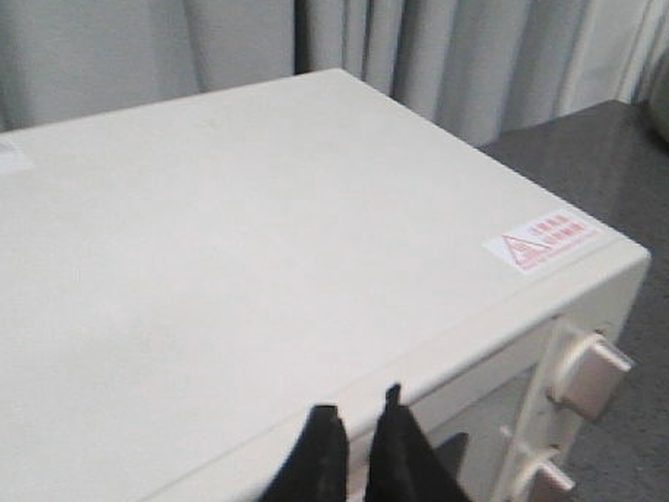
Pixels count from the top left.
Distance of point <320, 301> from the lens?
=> Roughly 248 mm.
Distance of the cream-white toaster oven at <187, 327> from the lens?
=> Roughly 232 mm.
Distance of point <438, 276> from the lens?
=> Roughly 266 mm.
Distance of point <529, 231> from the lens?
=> Roughly 298 mm.
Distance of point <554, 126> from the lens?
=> Roughly 879 mm.
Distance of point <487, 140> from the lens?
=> Roughly 831 mm.
